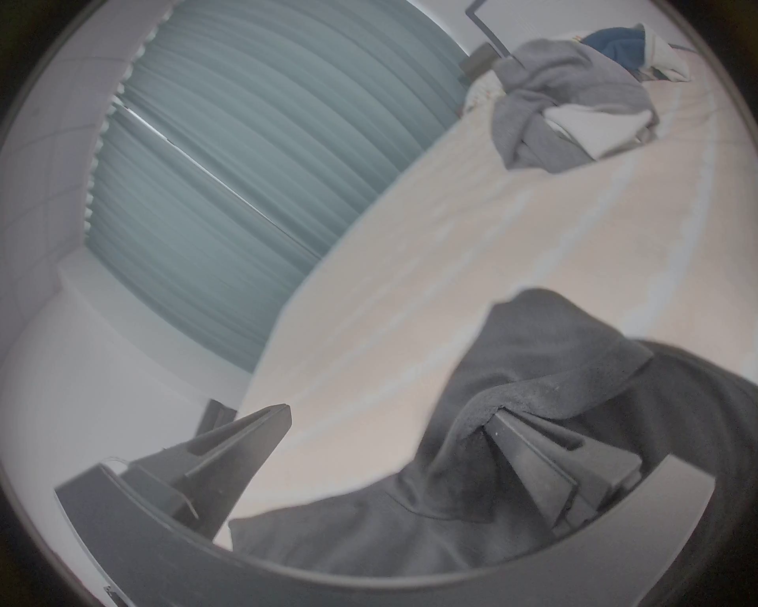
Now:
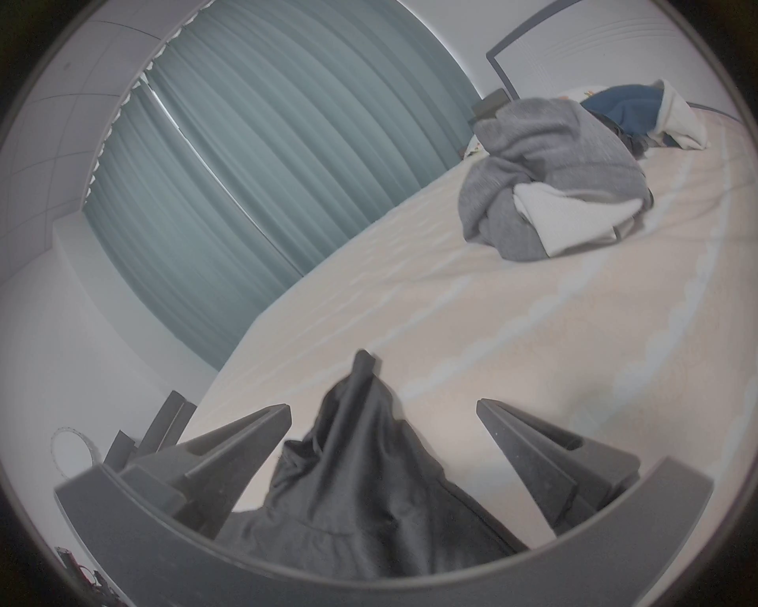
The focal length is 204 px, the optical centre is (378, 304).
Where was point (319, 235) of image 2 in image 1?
[330, 217]
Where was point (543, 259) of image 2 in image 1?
[590, 163]
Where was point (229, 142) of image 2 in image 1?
[222, 143]
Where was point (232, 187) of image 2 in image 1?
[234, 187]
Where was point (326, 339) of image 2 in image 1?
[385, 287]
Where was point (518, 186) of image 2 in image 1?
[547, 110]
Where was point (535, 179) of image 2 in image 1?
[560, 103]
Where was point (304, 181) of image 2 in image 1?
[306, 166]
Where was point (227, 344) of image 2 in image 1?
[257, 343]
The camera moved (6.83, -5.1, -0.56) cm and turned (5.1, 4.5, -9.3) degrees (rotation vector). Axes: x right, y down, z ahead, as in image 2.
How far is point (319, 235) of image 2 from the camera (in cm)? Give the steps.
Match in image 1: (330, 217)
Lens distortion: small
Corrected for the turn = (330, 217) rotated by (-5.1, -4.5, 9.3) degrees = (328, 229)
Disparity in x = 328 − 319 = 9 px, too small to triangulate
Depth by eye ≈ 128.8 cm
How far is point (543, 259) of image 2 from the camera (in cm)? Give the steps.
Match in image 1: (590, 163)
Lens distortion: too large to triangulate
Depth by eye ≈ 14.2 cm
